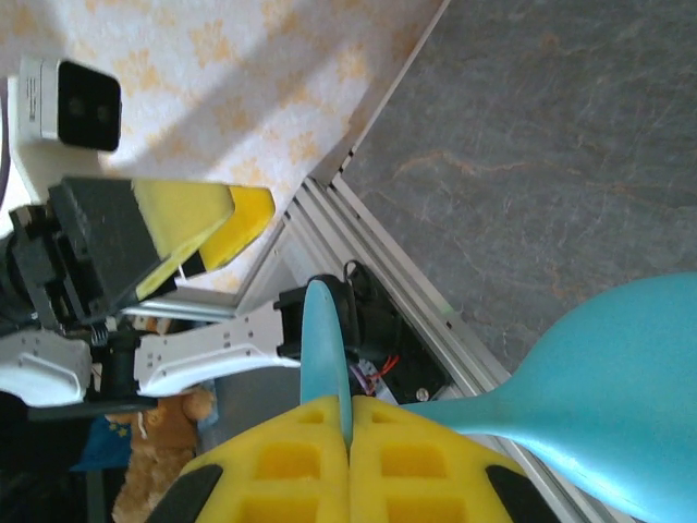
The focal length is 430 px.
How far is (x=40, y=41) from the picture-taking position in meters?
0.45

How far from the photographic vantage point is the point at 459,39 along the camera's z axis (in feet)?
1.71

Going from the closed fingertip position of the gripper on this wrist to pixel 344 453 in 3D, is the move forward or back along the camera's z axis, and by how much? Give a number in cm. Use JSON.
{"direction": "back", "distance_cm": 2.6}

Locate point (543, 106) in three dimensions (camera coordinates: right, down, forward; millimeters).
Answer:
(190, -151, 421)

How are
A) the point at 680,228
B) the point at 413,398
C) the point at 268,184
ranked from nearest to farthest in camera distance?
1. the point at 680,228
2. the point at 413,398
3. the point at 268,184

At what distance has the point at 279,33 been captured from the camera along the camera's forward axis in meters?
0.55

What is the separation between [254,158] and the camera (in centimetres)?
64.4

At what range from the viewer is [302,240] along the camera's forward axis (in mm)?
680

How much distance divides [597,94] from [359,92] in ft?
1.18

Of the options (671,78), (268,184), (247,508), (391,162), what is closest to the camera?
(247,508)

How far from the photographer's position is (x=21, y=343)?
0.34 m

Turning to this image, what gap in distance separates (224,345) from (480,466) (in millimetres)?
407

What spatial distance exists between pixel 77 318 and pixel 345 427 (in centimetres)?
17.8

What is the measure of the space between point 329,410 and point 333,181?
612 millimetres

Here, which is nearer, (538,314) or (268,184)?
(538,314)

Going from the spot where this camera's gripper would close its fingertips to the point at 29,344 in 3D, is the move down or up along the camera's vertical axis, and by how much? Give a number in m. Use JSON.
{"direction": "down", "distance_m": 0.037}

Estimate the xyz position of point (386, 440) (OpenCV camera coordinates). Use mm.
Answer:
(6, 30, 71)

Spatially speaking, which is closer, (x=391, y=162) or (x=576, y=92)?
(x=576, y=92)

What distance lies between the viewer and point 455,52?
0.52 m

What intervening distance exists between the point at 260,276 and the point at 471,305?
0.42m

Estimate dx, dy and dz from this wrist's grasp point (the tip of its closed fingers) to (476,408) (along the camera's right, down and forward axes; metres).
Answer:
(0.034, 0.007, 0.025)

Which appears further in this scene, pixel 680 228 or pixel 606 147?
pixel 606 147

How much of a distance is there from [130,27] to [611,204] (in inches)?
20.78

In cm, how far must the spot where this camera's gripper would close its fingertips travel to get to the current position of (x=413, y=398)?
39.3

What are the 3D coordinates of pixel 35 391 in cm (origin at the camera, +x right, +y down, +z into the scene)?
(-28.9, 12.1, 38.3)

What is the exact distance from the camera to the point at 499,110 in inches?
18.06

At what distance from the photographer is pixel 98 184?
0.18 m
